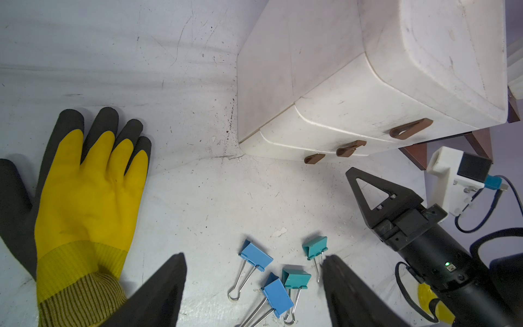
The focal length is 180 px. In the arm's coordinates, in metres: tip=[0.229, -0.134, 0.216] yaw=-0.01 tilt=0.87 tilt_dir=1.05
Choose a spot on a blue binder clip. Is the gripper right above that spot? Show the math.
Blue binder clip: pixel (253, 256)
Spot straight below the gripper: (188, 232)
Error right in the image ≈ 0.099 m
Error up in the image ≈ -0.037 m
Image right, in the arm's axes = (cos(yaw), sin(yaw)) = (cos(-0.01), sin(-0.01)) = (1.000, -0.010)
Image up, in the arm's axes = (-sin(yaw), cos(yaw)) = (0.010, 1.000)
Move = error right × image right + error up × image up = 0.099 × (1.000, -0.010) + (-0.037) × (0.010, 1.000) = (0.099, -0.038) m
Goal = tip + move = (0.229, -0.134) + (0.099, -0.038) = (0.328, -0.172) m
Length of the move = √(0.099² + (-0.038)²) = 0.106 m
Lined up (within 0.02 m)? 0.106 ≥ 0.02, so no
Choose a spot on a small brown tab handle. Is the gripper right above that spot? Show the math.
Small brown tab handle: pixel (402, 132)
Spot straight below the gripper: (188, 232)
Error right in the image ≈ 0.198 m
Error up in the image ≈ 0.110 m
Image right, in the arm's axes = (cos(yaw), sin(yaw)) = (cos(-0.01), sin(-0.01)) = (1.000, -0.010)
Image up, in the arm's axes = (-sin(yaw), cos(yaw)) = (0.010, 1.000)
Move = error right × image right + error up × image up = 0.198 × (1.000, -0.010) + 0.110 × (0.010, 1.000) = (0.199, 0.108) m
Goal = tip + move = (0.229, -0.134) + (0.199, 0.108) = (0.428, -0.026) m
Length of the move = √(0.199² + 0.108²) = 0.226 m
Lined up (within 0.02 m)? 0.226 ≥ 0.02, so no
